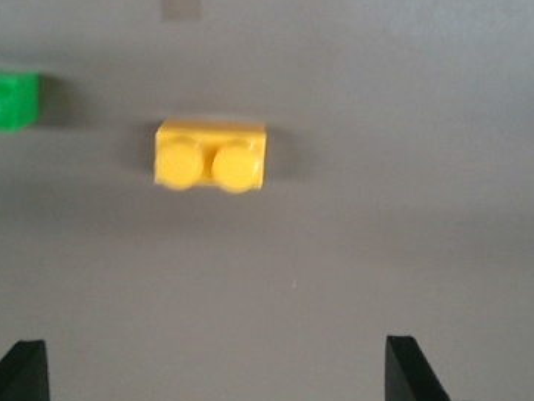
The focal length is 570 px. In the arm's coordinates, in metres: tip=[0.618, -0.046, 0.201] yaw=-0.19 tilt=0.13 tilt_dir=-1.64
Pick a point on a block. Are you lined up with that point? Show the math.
Block: pixel (219, 155)
Where the gripper would land: (232, 186)
Offset right in the picture ≈ -0.006 m
Offset up in the picture ≈ 0.017 m
Picture right, in the arm's axes = (cos(yaw), sin(yaw)) = (cos(-0.19), sin(-0.19)) = (0.982, -0.189)
Picture up, in the arm's axes = (-sin(yaw), cos(yaw)) = (0.189, 0.982)
Move = offset right × picture right + offset up × picture up = -0.006 × (0.982, -0.189) + 0.017 × (0.189, 0.982) = (-0.003, 0.018) m
New position = tip + move = (0.618, -0.046) + (-0.003, 0.018) = (0.615, -0.028) m
Length of the move = √((-0.003)² + 0.018²) = 0.018 m
Lined up (within 0.02 m)? 0.018 < 0.02, so yes
